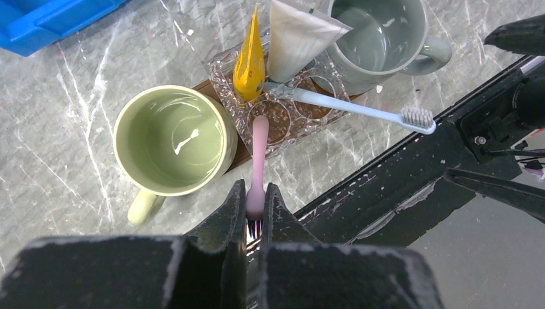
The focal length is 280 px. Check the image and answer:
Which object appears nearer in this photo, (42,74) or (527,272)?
(42,74)

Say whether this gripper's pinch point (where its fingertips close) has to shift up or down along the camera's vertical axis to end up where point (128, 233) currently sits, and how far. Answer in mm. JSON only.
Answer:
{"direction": "down", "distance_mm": 77}

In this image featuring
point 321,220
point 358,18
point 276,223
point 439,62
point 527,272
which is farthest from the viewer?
point 527,272

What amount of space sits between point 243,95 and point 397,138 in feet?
0.77

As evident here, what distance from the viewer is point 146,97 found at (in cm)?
22.5

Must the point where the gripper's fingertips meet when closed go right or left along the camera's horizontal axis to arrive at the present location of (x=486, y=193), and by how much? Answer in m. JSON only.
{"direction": "right", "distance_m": 0.080}

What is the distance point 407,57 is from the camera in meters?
0.25

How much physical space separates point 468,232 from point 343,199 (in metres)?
0.19

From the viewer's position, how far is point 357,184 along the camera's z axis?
1.182 feet

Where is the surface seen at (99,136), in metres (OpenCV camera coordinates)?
(-0.204, -0.024, 0.327)

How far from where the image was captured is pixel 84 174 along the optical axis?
32.8cm

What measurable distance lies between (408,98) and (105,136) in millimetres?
382

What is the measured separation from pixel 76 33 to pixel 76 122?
10.3 centimetres

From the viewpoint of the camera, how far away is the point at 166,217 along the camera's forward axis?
341 millimetres

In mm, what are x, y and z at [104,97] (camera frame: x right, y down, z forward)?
(-197, -69, 324)

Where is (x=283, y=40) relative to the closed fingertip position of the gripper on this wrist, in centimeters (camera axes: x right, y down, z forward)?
(1.4, -9.9, 4.6)

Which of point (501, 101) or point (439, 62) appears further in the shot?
point (501, 101)

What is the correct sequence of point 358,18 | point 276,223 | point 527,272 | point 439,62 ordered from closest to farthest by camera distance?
point 276,223
point 439,62
point 358,18
point 527,272

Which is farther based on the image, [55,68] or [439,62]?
[55,68]

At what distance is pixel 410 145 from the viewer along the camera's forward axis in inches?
14.36

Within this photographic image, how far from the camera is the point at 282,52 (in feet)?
0.69

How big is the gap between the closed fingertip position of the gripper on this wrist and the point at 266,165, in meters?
0.20

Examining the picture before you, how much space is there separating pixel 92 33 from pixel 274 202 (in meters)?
0.34

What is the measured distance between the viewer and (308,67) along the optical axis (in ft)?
0.81

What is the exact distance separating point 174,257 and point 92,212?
367 mm

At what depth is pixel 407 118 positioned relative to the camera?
0.607 ft

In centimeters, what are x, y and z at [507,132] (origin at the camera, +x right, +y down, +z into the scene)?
(31.0, -3.1, 36.1)
